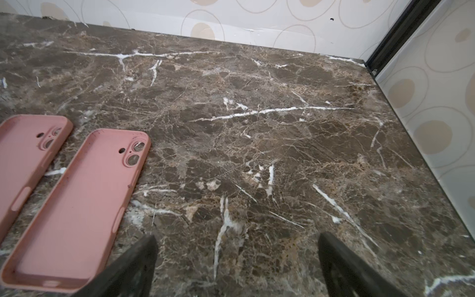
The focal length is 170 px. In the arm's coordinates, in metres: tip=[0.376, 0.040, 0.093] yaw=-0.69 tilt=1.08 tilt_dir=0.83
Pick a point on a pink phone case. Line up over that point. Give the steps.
Pink phone case: at (60, 254)
Going straight down, the gripper lands at: (228, 254)
Error right in the picture ~ -0.149 m
Error up in the picture ~ 0.000 m
Picture right, in the arm's axes = (cos(yaw), sin(yaw)) = (cos(-0.69), sin(-0.69)) = (0.771, -0.637)
Picture up, in the arm's axes = (-sin(yaw), cos(yaw)) = (0.637, 0.771)
Move = error right * picture right + error up * picture up = -0.149 * (0.771, -0.637) + 0.000 * (0.637, 0.771) = (-0.115, 0.095) m
Target = tip + move = (0.376, 0.040) + (-0.115, 0.095) = (0.261, 0.135) m
Distance to move = sqrt((-0.115)**2 + 0.095**2) = 0.149 m
Lined up to begin with (within 0.02 m)? 0.149 >= 0.02, so no
